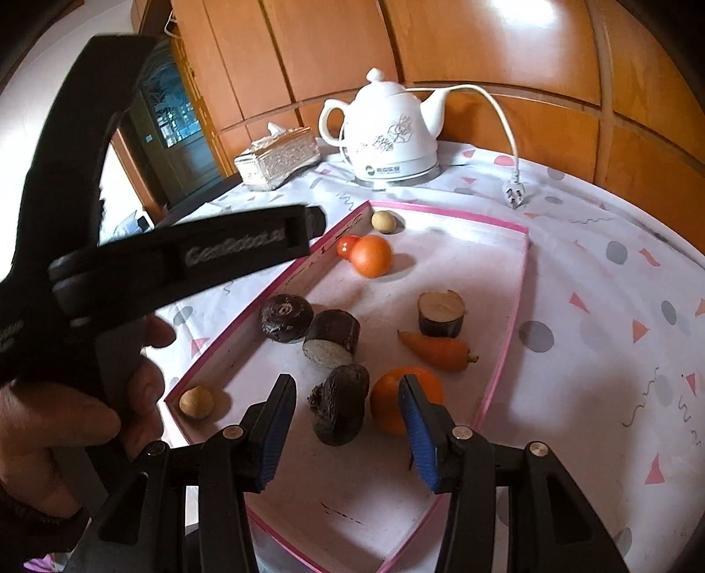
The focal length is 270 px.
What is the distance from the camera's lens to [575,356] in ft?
0.47

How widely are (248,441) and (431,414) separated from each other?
0.199 ft

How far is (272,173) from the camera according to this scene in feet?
1.67

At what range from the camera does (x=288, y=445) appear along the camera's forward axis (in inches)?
6.12

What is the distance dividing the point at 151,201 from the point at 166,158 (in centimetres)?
183.4

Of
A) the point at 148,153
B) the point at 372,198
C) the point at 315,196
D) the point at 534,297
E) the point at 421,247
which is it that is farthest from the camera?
the point at 148,153

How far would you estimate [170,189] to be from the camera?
3.07 metres

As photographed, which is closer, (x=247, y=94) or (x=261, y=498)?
(x=261, y=498)

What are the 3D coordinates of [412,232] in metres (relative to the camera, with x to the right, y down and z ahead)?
(0.072, -0.081, 0.281)

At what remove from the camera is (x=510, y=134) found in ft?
0.79

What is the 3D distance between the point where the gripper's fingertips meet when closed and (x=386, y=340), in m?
0.07

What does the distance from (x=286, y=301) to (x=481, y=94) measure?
17.80 inches

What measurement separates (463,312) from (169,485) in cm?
17.8

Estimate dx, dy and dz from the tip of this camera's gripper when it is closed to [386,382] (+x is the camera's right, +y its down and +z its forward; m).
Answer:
(0.021, 0.004, 0.012)

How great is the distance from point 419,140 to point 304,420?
383mm

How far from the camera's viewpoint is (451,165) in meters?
0.41

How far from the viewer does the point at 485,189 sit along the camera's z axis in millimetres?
326

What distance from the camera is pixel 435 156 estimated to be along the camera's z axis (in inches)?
14.62

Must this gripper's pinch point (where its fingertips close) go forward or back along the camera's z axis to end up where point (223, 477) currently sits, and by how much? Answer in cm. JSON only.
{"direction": "back", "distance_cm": 7.4}

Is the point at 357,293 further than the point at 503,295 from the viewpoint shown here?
Yes

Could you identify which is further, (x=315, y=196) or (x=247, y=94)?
(x=247, y=94)

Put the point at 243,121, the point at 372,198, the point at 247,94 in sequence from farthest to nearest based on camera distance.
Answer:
the point at 243,121
the point at 247,94
the point at 372,198

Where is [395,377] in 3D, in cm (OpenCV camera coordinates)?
(2.7, 3.8, 14.3)

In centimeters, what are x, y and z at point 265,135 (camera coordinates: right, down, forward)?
(-29.8, -63.4, 82.4)

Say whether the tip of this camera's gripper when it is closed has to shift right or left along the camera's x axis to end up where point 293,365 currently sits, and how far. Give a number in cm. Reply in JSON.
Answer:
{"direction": "left", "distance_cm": 4.0}

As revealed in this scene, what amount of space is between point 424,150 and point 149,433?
0.44m

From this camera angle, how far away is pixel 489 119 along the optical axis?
32.8 centimetres
